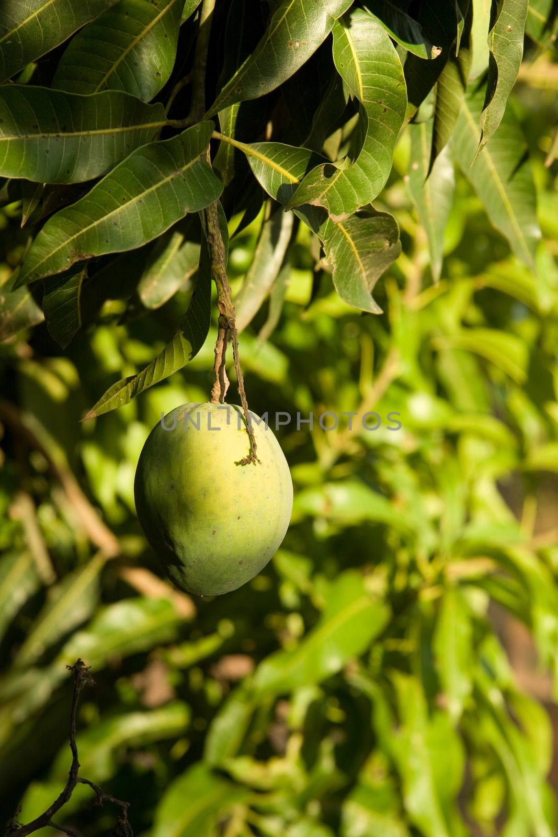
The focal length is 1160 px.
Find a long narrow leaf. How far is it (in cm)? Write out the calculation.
Position in the image: (129, 204)
Edges: (18, 278), (213, 127)
Size in pixels = sqrt((213 - 18)^2 + (278 - 127)^2) = 247 px
Real size ≈ 13.8 cm
Depth = focal length * real size / size in pixels = 1160 * 13.8 / 247 = 64.8 cm
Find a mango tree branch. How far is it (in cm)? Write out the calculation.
Position in the image: (225, 327)
Edges: (210, 204), (245, 463)
Size in pixels = sqrt((245 - 210)^2 + (463 - 204)^2) = 261 px
Real size ≈ 14.7 cm
Depth = focal length * real size / size in pixels = 1160 * 14.7 / 261 = 65.3 cm
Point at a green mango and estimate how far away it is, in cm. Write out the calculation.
Position in the image: (213, 496)
Edges: (202, 404), (223, 592)
Size in pixels = sqrt((223 - 202)^2 + (592 - 404)^2) = 189 px
Real size ≈ 11.1 cm
Depth = focal length * real size / size in pixels = 1160 * 11.1 / 189 = 68.1 cm
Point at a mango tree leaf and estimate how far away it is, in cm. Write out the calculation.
Position in the image: (175, 347)
Edges: (84, 420), (225, 219)
Size in pixels = sqrt((225 - 84)^2 + (420 - 219)^2) = 246 px
Real size ≈ 14.2 cm
Depth = focal length * real size / size in pixels = 1160 * 14.2 / 246 = 67.0 cm
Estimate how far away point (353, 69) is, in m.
0.68
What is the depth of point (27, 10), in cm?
65.6
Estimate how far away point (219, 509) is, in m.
0.67
